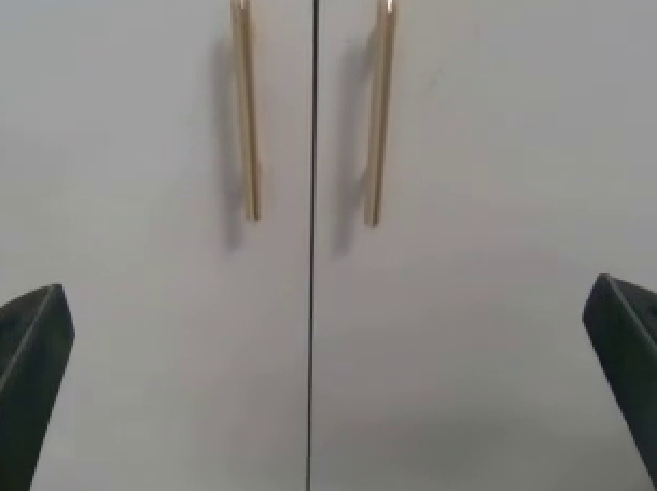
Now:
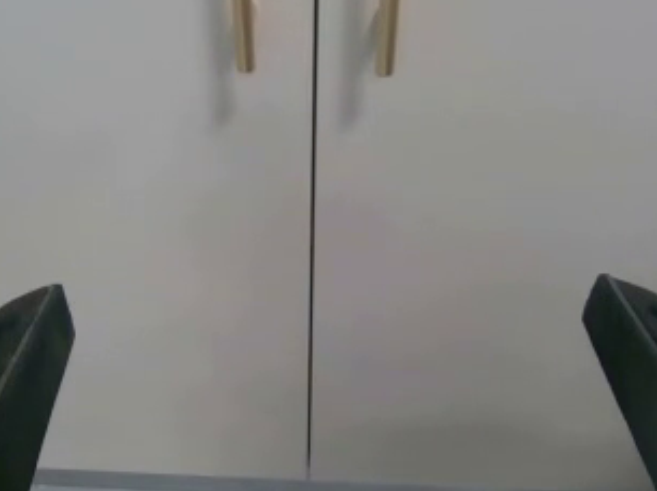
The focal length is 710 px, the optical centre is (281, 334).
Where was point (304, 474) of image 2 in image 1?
out of view
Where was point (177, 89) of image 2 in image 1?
[195, 225]
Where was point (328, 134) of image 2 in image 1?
[326, 261]
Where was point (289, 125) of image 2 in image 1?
[292, 254]
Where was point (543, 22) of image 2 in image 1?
[512, 179]
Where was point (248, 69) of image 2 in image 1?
[257, 215]
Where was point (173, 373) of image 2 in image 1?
[186, 446]
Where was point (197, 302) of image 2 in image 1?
[209, 390]
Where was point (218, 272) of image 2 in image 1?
[228, 366]
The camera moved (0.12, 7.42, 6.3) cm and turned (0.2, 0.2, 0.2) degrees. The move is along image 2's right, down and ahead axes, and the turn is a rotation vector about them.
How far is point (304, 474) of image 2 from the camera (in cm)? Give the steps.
Same point in image 1: out of view, so can't triangulate
Estimated depth ≈ 68.8 cm
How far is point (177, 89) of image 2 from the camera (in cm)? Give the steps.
Same point in image 1: (195, 225)
Lens distortion: small
With the camera's turn undone = (195, 225) rotated by (-0.2, -0.2, -0.2) degrees = (192, 228)
Disparity in y = 228 - 89 = 139 px
Pixels from centre = 228 - 334 = -106 px
Depth = (focal length · move down - pixels from centre · move ahead) / disparity = (710 · 7.42 - (-106) · 6.3) / 139 = (5268.2 - (-667.8)) / 139 = 5936 / 139 = 42.7 cm
